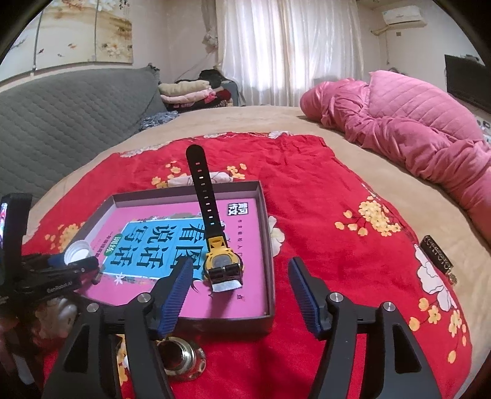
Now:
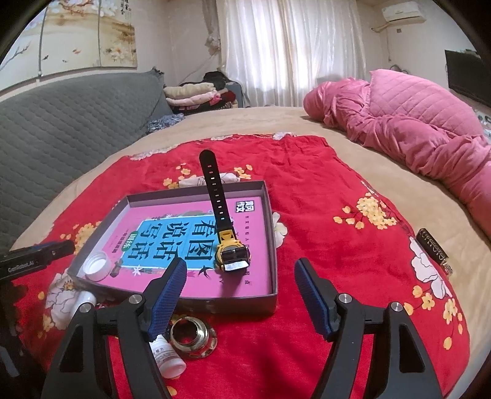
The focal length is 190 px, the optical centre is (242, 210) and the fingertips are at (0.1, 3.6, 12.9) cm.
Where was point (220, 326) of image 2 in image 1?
[209, 347]
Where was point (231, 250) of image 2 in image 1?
[220, 263]
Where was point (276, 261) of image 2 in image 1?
[272, 273]
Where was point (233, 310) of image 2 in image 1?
[224, 328]
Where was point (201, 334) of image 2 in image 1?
[187, 356]
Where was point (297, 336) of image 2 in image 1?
[296, 359]
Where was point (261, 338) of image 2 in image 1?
[256, 360]
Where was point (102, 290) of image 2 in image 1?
[81, 299]
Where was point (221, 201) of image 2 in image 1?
[210, 203]
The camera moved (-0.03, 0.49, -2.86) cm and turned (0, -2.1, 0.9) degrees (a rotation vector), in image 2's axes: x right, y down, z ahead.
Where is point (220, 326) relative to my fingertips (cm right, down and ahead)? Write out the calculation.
In image 1: (209, 347)
Lens distortion: too large to triangulate
Depth: about 16.7 cm
Right of the camera: about -2.2 cm
Down from the camera: about 11.9 cm
Offset = (right, down, depth) - fingertips = (-2.2, 11.9, 16.7) - (0.1, 3.6, 12.9) = (-2.3, 8.3, 3.8) cm
Is that point where the fingertips would close? no
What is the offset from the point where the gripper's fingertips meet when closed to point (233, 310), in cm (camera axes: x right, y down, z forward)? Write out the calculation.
In image 1: (224, 328)
Lens distortion: too large to triangulate
Depth: about 16.9 cm
Right of the camera: about -0.8 cm
Down from the camera: about 9.8 cm
Offset = (right, down, depth) - fingertips = (-0.8, 9.8, 16.9) - (0.1, 3.6, 12.9) = (-0.9, 6.2, 4.0) cm
Is that point where the fingertips would close? no
